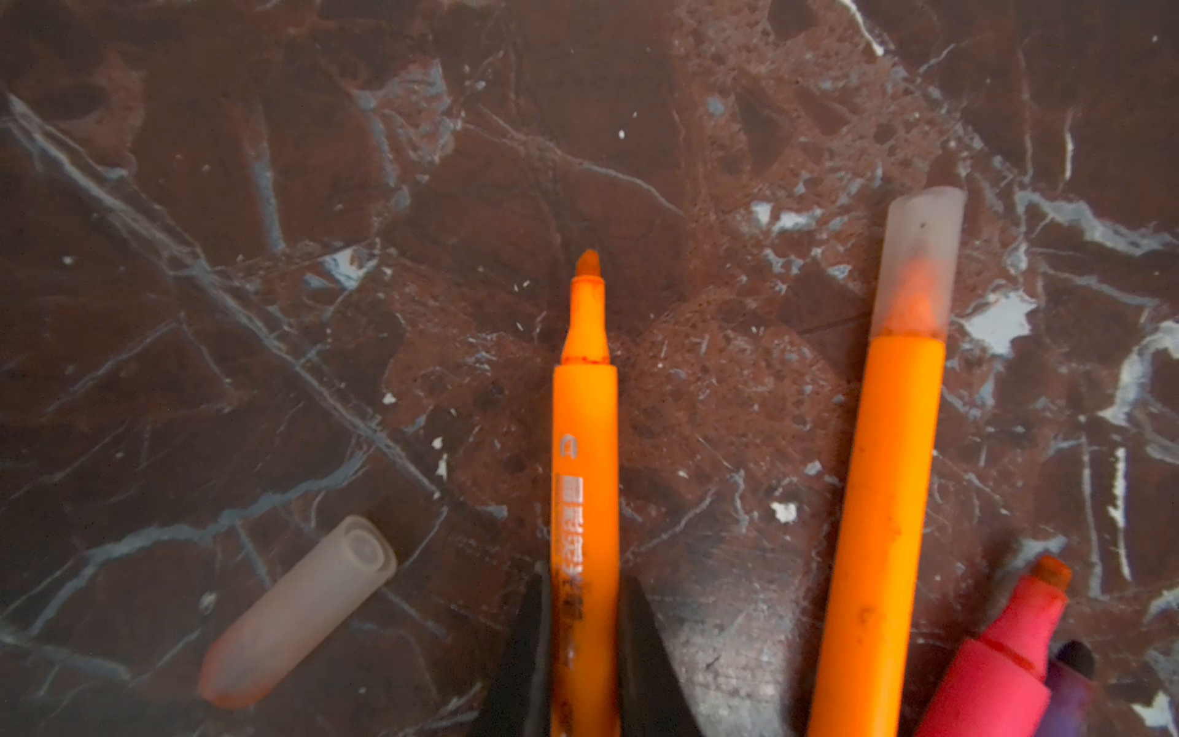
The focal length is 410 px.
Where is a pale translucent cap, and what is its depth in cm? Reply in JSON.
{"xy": [350, 564], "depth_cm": 8.8}
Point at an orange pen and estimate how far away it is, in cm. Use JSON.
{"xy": [874, 579], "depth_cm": 9.2}
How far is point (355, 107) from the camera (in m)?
0.107
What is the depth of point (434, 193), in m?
0.107
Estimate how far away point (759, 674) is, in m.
0.100
